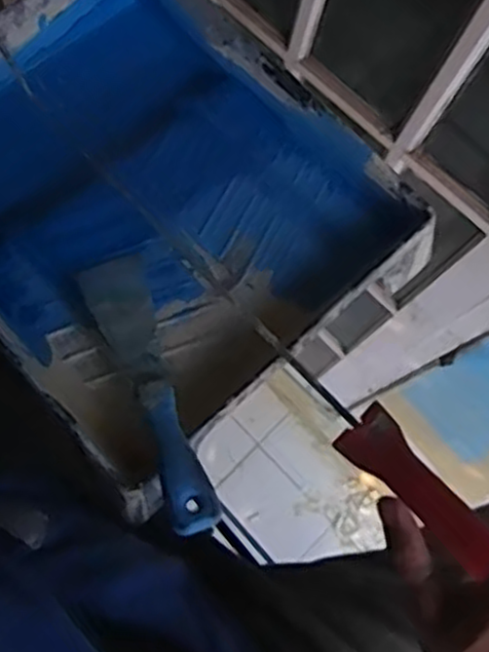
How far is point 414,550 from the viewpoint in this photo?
38.7 cm

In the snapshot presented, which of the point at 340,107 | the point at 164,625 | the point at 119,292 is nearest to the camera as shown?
the point at 164,625

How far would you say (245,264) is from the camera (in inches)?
21.05

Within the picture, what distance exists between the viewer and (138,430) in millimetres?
484

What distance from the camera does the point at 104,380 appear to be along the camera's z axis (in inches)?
19.62

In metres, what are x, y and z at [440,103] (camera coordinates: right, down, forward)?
(0.218, -0.249, 0.808)

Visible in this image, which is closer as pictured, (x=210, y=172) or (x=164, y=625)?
(x=164, y=625)

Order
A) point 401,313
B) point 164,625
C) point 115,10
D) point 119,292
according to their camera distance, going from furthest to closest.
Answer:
point 401,313 > point 115,10 > point 119,292 > point 164,625

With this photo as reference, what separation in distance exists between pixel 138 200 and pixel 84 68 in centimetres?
15.1

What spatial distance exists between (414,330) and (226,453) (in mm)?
1226

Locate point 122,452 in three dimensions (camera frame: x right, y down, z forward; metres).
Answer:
(-0.081, 0.083, 0.479)

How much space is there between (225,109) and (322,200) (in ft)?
0.368

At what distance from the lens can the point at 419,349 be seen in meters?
1.336

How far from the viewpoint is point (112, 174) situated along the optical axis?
0.535 meters

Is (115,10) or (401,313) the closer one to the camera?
(115,10)

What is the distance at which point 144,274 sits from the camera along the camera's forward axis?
533mm

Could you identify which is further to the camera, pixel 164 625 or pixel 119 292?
pixel 119 292

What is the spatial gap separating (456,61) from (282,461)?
1.801 meters

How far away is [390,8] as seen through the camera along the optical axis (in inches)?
45.57

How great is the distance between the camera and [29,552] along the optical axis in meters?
0.453

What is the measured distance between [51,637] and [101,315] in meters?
0.206

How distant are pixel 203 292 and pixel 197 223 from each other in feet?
0.177

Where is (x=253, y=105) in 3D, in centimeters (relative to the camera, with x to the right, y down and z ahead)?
(0.7, -17.9, 57.7)
